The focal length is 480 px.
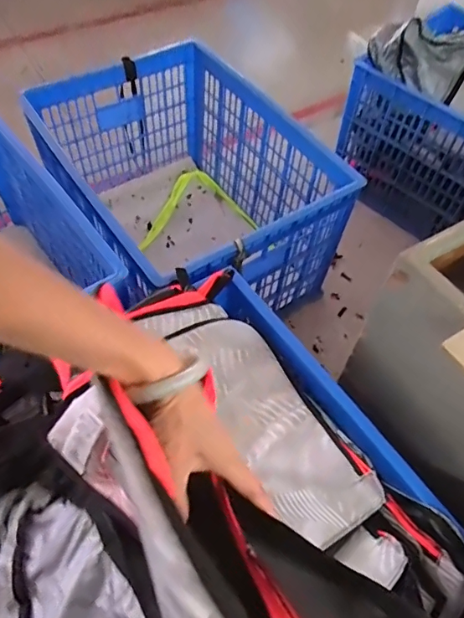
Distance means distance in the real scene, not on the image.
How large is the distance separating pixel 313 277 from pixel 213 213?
0.474 metres

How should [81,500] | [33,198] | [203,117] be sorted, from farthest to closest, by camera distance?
[203,117] > [33,198] > [81,500]

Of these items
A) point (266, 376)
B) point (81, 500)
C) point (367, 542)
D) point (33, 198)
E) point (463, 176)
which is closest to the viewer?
point (81, 500)

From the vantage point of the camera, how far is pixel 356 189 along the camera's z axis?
4.089 feet

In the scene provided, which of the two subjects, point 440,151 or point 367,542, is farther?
point 440,151

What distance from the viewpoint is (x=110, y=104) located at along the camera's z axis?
1507 mm

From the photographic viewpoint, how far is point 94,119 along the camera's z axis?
4.920 feet

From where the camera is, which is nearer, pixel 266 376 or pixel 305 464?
pixel 305 464

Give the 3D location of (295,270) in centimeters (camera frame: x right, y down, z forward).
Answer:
(18.1, -11.2, 138.7)

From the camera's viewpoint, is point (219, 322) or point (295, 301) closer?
point (219, 322)

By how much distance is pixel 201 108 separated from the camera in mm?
1689

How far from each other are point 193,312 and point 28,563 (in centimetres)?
53.2

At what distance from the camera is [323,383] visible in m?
0.963

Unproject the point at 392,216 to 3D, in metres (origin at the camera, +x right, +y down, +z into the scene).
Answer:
(0.607, -0.350, 1.830)

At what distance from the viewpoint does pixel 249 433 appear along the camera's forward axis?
34.01 inches

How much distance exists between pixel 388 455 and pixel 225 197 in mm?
1168

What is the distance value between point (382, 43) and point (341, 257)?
665 mm

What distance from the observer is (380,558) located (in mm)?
741

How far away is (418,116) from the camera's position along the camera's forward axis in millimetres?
1487

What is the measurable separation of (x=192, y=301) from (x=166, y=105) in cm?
94.3

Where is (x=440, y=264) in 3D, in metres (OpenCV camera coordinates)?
(0.375, -0.080, 0.868)

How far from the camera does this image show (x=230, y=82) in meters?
1.461

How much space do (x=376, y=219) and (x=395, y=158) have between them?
0.211 m
